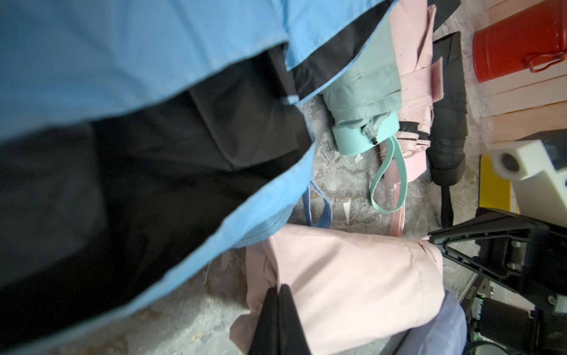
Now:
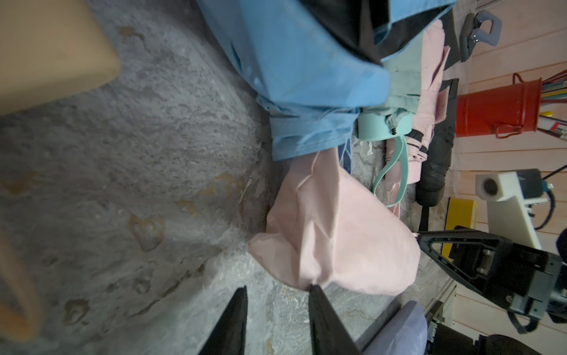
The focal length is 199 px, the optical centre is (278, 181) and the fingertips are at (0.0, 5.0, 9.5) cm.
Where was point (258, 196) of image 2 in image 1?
[226, 267]
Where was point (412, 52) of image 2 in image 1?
[378, 43]
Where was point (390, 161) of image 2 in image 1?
[385, 160]
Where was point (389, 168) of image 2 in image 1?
[386, 168]
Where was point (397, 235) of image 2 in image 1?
[395, 271]
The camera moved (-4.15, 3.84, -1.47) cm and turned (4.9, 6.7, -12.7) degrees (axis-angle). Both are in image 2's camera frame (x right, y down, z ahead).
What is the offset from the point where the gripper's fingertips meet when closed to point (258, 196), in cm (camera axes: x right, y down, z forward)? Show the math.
Same point in image 1: (226, 267)
Lens distortion: small
With the camera's turn undone = (226, 267) rotated by (-4.9, -6.7, 12.7) degrees = (176, 275)
Disparity in x = 176 − 258 = -82 px
Pixels from centre = 176 − 278 = -102 px
Depth = (focal length × move right − pixels from centre × move ahead) ÷ disparity = (199 × (-4.15) − (-102) × (-1.47)) ÷ (-82) = (-825.85 − 149.94) ÷ (-82) = -975.79 ÷ (-82) = 11.9 cm
Right of the camera = (x − centre x) × depth ÷ focal length = (258 − 278) × 11.9 ÷ 199 = -1.2 cm
Down from the camera = (y − centre y) × depth ÷ focal length = (196 − 181) × 11.9 ÷ 199 = 0.9 cm
From the fingertips = (right, down, depth) − fingertips = (-1.2, 0.9, 11.9) − (0.0, 5.0, 9.5) = (-1.2, -4.1, 2.4) cm
Between the fingers? no
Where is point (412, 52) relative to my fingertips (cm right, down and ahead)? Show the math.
Same point in image 1: (378, 43)
Lens distortion: small
With the camera's turn undone = (378, 43) rotated by (-4.9, -6.7, 12.7) degrees = (369, 93)
Disparity in x = 369 − 412 = -43 px
Pixels from centre = 369 − 278 = 91 px
Depth = (focal length × move right − pixels from centre × move ahead) ÷ disparity = (199 × (-4.15) − 91 × (-1.47)) ÷ (-43) = (-825.85 − (-133.77)) ÷ (-43) = -692.08 ÷ (-43) = 16.1 cm
Right of the camera ≈ 10.9 cm
Down from the camera ≈ -9.8 cm
From the fingertips = (right, down, depth) − fingertips = (10.9, -9.8, 16.1) − (0.0, 5.0, 9.5) = (10.9, -14.8, 6.6) cm
Between the fingers? no
